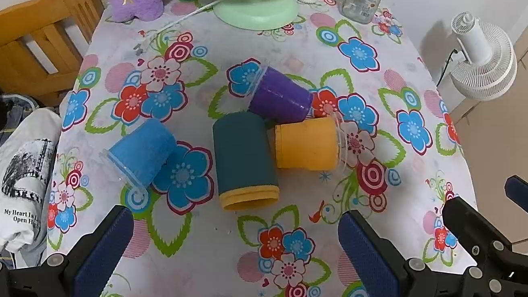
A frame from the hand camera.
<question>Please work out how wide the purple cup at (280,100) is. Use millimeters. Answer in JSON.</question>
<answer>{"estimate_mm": 73}</answer>
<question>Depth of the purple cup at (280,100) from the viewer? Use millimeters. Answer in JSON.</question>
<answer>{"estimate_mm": 299}</answer>
